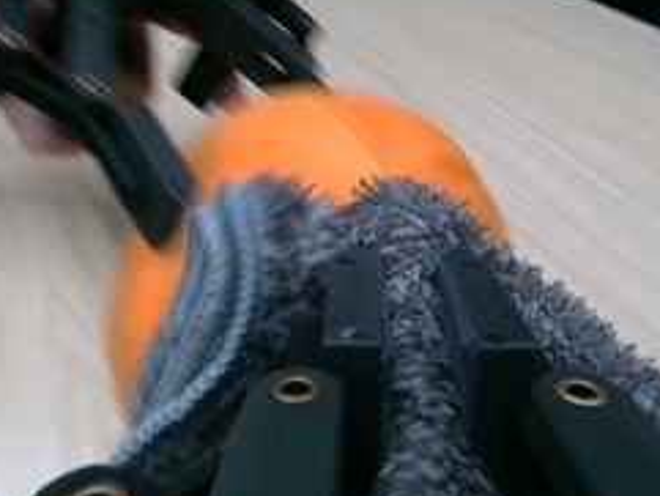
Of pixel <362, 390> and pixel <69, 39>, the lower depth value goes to pixel <362, 390>.
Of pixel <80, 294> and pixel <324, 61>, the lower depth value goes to pixel <80, 294>.
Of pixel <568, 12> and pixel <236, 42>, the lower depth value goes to pixel <236, 42>.
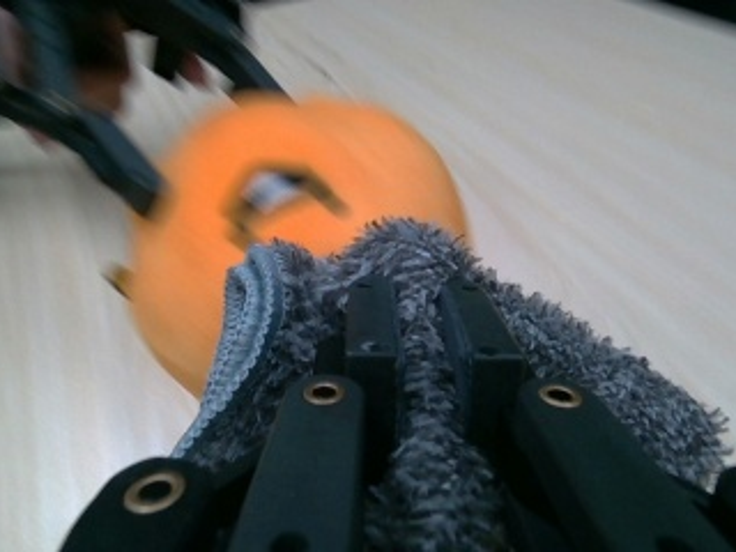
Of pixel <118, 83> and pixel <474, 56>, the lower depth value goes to pixel <118, 83>.
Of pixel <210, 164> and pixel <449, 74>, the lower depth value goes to pixel <210, 164>.
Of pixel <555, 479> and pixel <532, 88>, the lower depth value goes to pixel <555, 479>.
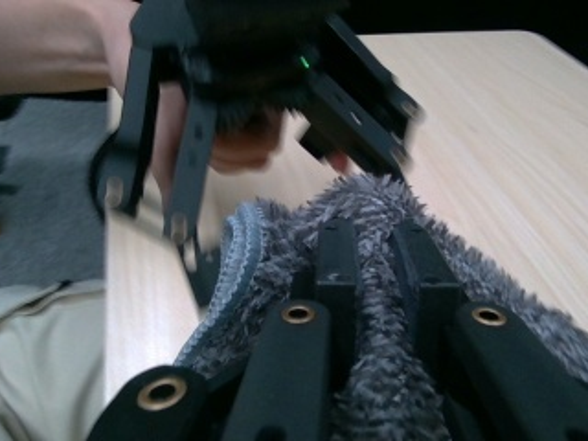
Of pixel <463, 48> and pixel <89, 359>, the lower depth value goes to pixel <89, 359>.
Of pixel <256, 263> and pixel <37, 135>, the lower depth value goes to pixel <256, 263>.
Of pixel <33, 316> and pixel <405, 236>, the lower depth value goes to pixel <405, 236>.
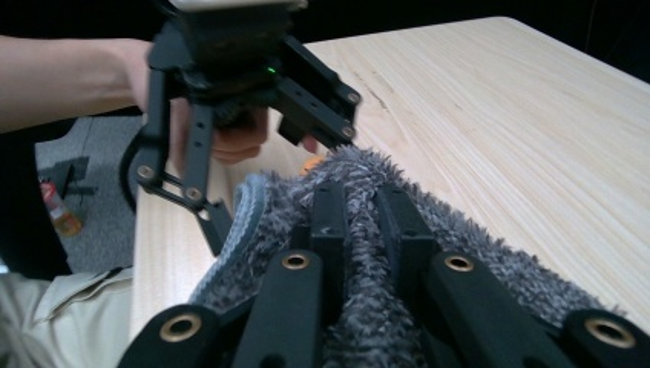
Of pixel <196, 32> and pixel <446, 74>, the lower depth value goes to pixel <196, 32>.
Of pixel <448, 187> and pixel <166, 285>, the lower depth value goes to pixel <166, 285>.
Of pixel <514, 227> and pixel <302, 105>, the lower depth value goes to pixel <302, 105>.
